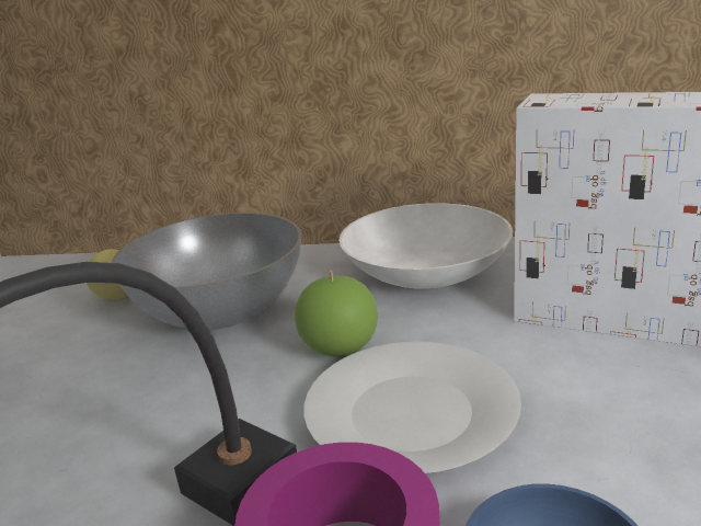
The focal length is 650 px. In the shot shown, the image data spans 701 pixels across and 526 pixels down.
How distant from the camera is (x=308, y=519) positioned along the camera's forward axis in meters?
0.40

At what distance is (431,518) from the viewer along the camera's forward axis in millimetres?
343

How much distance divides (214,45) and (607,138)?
63.2 centimetres

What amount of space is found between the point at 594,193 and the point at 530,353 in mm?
144

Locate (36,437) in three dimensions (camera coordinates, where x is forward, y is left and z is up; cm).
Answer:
(51.8, 24.9, -13.9)

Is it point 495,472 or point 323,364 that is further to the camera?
point 323,364

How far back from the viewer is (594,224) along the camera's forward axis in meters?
0.54

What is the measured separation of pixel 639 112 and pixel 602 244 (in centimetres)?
11.2

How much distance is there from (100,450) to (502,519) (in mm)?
303

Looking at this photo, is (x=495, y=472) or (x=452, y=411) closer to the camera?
(x=495, y=472)

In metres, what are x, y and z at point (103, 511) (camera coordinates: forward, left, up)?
(0.438, 0.166, -0.166)

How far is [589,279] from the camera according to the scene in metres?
0.56

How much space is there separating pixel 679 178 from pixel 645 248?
0.06m

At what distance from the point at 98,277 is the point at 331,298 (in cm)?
26.0

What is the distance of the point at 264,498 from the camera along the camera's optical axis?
36.8 centimetres

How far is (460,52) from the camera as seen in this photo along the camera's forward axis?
2.987ft

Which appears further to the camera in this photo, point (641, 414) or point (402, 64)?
point (402, 64)

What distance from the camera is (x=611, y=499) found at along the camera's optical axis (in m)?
0.41

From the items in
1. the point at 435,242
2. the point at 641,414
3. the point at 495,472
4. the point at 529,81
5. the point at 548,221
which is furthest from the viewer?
the point at 529,81

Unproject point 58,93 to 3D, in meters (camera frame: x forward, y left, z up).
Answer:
(1.009, 0.451, 0.261)

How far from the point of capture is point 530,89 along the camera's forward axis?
920 mm

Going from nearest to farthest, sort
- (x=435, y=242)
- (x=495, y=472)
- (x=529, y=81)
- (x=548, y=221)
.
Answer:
(x=495, y=472)
(x=548, y=221)
(x=435, y=242)
(x=529, y=81)

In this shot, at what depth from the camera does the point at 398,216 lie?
789 millimetres
